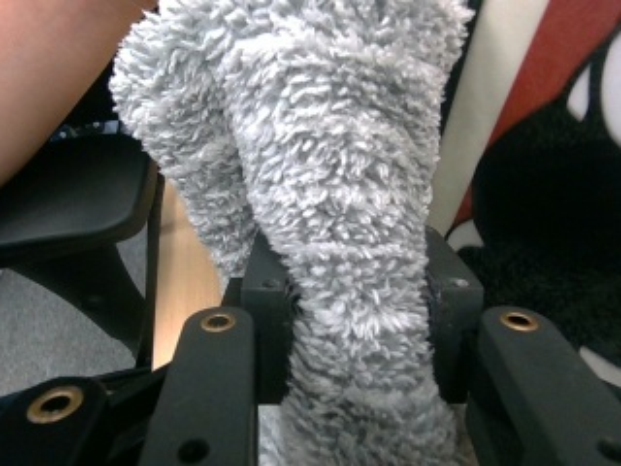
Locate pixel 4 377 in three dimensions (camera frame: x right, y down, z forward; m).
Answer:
(-0.792, 0.375, 1.082)

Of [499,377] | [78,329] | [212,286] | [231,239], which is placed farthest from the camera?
[78,329]

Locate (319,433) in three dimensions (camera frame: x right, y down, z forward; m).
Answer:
(0.002, 0.038, 0.079)

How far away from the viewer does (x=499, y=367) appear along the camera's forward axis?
6.3 centimetres

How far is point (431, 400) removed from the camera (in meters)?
0.078

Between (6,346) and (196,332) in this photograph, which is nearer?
(196,332)

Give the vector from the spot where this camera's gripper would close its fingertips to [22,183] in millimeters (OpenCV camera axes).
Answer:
(-200, -39, 165)

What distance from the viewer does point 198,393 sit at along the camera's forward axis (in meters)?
0.055

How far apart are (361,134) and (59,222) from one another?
245mm

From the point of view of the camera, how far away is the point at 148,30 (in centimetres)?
8.3

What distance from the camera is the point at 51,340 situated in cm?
110.7

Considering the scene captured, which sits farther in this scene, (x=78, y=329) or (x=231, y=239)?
(x=78, y=329)

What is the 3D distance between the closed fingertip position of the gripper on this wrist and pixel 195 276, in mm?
254

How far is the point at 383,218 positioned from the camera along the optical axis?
0.078 meters

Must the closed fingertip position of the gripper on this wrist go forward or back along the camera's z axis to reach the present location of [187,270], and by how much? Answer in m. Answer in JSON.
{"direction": "forward", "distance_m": 0.236}

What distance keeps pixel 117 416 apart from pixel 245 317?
24 mm

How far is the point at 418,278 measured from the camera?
8.0cm

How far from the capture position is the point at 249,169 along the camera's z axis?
8.3 centimetres

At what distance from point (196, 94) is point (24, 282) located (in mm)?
1413

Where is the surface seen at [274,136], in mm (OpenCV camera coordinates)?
(-7, -18, 77)

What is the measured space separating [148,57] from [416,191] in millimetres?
60

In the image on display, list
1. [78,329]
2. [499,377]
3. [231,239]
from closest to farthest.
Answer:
[499,377] < [231,239] < [78,329]

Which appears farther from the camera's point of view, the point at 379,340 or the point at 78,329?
the point at 78,329

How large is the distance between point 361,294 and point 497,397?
2.7 cm

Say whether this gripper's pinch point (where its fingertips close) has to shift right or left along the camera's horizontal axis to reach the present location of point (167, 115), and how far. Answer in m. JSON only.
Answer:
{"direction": "left", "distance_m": 0.038}

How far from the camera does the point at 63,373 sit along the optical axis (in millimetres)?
1049

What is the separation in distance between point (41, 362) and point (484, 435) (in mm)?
1278
